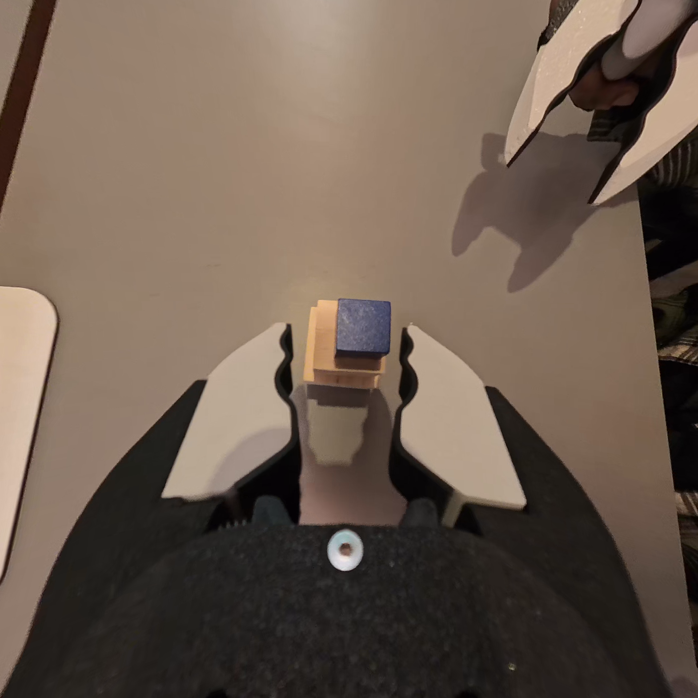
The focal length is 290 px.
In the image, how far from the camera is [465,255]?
272 millimetres

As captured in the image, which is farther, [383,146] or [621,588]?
[383,146]

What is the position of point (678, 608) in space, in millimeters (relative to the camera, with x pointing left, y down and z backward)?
(-269, 211, -239)

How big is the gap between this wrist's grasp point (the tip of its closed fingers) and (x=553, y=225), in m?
0.27

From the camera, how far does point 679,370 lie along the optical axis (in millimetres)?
325

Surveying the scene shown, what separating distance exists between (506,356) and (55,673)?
28.7 centimetres

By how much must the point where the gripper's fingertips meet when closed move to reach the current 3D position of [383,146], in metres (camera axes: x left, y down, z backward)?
(-0.034, -0.185, -0.138)

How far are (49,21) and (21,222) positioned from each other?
0.20 metres

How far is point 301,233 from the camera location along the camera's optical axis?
261 millimetres

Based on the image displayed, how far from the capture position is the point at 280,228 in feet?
0.85

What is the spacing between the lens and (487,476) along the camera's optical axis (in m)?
0.07

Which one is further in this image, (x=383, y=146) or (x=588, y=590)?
(x=383, y=146)

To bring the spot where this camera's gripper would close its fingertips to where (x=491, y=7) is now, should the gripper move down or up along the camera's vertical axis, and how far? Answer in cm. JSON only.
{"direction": "up", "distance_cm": 36.6}

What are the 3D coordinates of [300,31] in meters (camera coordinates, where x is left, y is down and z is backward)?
(0.048, -0.318, -0.293)

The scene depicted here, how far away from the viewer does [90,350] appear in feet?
0.75

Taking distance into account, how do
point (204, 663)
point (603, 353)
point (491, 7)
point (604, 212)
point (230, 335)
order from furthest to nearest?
1. point (491, 7)
2. point (604, 212)
3. point (603, 353)
4. point (230, 335)
5. point (204, 663)

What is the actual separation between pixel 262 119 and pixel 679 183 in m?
0.42

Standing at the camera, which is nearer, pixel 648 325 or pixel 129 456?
pixel 129 456

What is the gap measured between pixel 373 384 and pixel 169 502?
0.483 feet

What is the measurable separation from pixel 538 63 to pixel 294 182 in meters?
0.19

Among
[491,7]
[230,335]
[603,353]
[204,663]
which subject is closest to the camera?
[204,663]

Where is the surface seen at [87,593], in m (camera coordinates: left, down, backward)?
(0.042, 0.039, -0.047)

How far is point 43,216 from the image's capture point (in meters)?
0.24

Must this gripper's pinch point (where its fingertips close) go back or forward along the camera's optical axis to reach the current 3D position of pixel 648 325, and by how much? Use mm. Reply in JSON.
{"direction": "forward", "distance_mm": 135}

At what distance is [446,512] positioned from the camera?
6.6 centimetres

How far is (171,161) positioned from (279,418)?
0.29 metres

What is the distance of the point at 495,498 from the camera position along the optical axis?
6.2 centimetres
